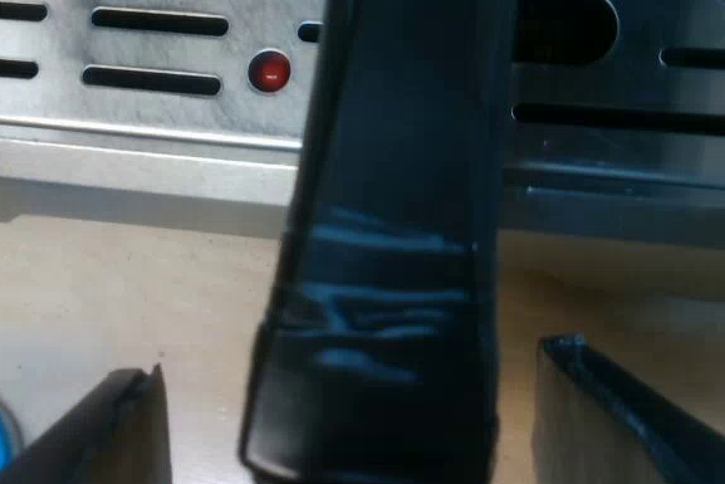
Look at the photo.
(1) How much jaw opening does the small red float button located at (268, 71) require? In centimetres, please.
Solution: approximately 1.1 centimetres
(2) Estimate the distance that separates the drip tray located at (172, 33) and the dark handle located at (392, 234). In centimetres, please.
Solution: approximately 14.0 centimetres
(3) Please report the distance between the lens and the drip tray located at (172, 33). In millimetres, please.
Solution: approximately 200 millimetres
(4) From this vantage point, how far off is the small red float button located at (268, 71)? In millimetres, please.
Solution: approximately 196 millimetres
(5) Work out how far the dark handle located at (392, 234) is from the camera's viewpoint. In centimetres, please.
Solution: approximately 7.9 centimetres
